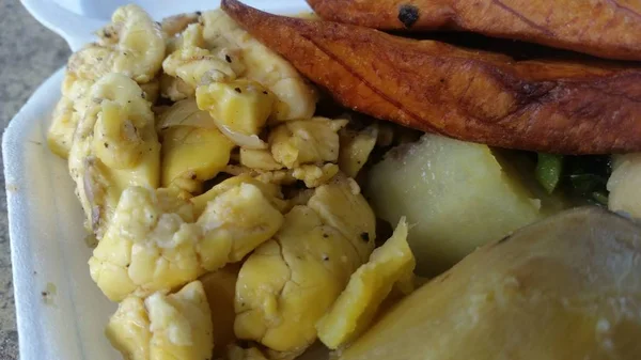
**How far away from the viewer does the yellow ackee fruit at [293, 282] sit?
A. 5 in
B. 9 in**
B

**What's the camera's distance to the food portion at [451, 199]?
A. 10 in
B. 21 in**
A

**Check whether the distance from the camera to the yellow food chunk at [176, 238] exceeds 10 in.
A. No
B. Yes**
A

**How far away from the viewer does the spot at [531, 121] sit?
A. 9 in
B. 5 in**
A

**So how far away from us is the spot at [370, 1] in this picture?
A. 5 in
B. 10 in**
B

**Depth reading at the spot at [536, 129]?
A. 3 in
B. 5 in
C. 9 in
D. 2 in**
C

